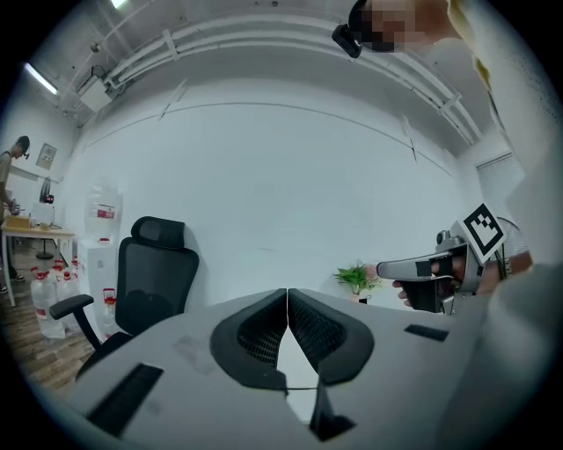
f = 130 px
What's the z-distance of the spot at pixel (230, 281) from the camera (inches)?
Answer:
about 26.8 inches
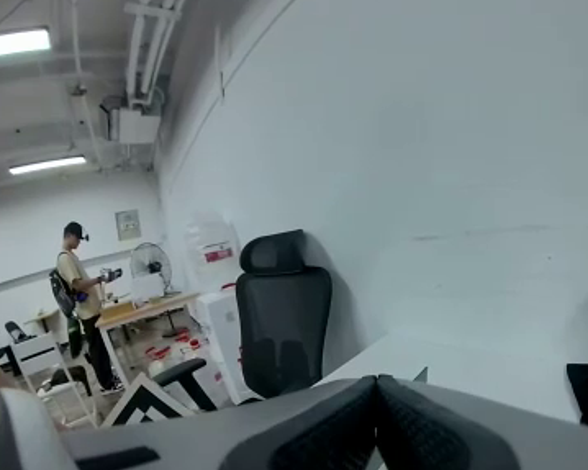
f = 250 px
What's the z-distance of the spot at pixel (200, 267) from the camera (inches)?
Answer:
about 61.4 inches
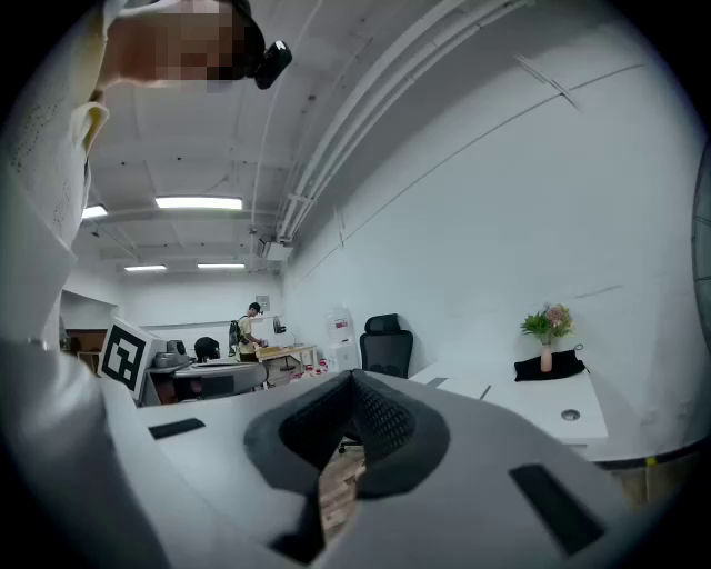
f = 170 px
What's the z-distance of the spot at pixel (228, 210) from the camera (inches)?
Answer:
about 105.1 inches
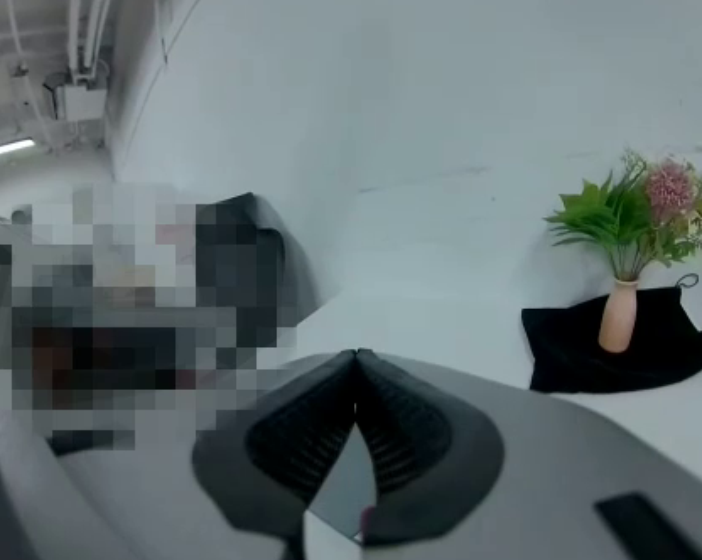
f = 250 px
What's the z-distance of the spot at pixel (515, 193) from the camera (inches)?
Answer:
about 16.1 inches
